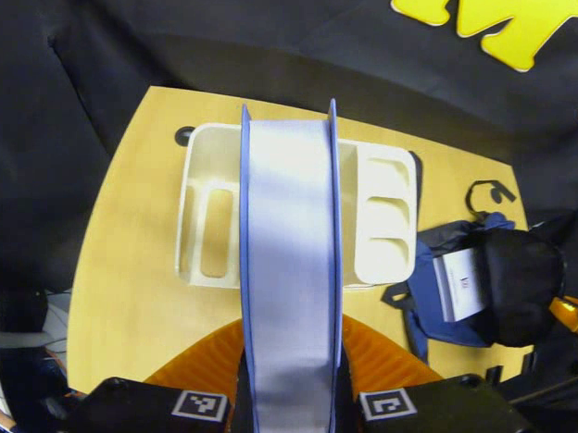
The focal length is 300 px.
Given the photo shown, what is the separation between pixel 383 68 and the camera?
1.680 feet

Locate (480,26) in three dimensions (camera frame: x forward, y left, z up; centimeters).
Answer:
(35.3, -35.6, 39.3)

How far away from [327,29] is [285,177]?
497 millimetres

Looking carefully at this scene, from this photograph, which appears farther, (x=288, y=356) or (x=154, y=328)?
(x=154, y=328)

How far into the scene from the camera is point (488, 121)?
594mm

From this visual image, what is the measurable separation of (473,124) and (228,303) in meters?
0.735

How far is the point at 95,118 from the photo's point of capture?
71.7 cm

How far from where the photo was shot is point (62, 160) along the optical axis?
2.181ft

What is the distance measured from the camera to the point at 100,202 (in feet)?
1.588

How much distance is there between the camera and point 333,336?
0.337ft

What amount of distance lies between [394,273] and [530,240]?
345 millimetres

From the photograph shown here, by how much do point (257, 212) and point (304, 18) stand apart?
505 millimetres

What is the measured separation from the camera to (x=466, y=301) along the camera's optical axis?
528 mm

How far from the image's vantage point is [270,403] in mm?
99

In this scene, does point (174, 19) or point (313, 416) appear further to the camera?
point (174, 19)

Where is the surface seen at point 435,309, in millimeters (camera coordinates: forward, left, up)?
(531, -298, -223)

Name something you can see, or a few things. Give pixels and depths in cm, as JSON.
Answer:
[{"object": "blue-edged book", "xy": [290, 265], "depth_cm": 10.6}, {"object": "white bookshelf", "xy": [211, 218], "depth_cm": 51.8}, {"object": "schoolbag", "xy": [447, 292], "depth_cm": 53.6}]

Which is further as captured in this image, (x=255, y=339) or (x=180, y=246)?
(x=180, y=246)
